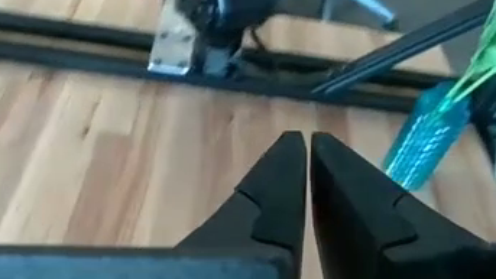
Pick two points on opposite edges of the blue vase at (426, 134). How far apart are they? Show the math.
Physical size ≈ 5.2 cm
Edge pixels: (406, 120), (447, 149)
Apparent size = sqrt((447 - 406)^2 + (149 - 120)^2) = 50 px
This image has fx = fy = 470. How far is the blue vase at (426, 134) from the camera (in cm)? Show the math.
Distance = focal length * physical size / apparent size = 470 * 5.2 / 50 = 48.9 cm
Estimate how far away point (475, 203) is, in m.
0.546
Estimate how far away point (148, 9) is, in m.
0.697
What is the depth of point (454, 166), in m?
0.583
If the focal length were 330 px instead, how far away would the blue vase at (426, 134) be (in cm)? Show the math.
Distance = focal length * physical size / apparent size = 330 * 5.2 / 50 = 34.3 cm
